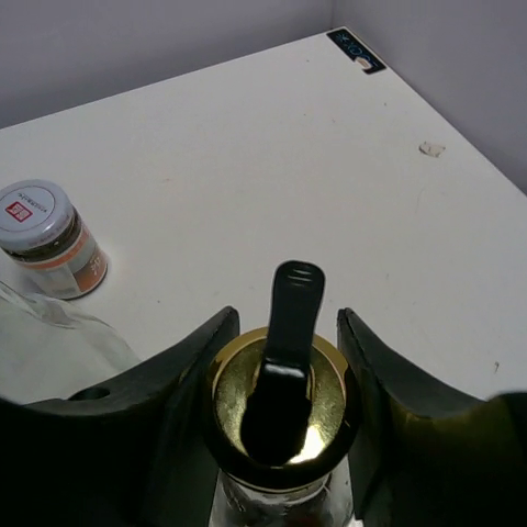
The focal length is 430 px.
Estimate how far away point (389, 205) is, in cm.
46.6
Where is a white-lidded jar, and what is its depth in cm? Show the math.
Location: (31, 219)
Edges: (3, 189), (96, 286)
Apparent size = √((96 - 3)² + (286 - 189)²) = 134 px
Real size ≈ 10.6 cm
Depth = focal length · real size / apparent size = 430 · 10.6 / 134 = 34.0 cm
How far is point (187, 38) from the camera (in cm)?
57.4
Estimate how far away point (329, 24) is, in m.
0.674
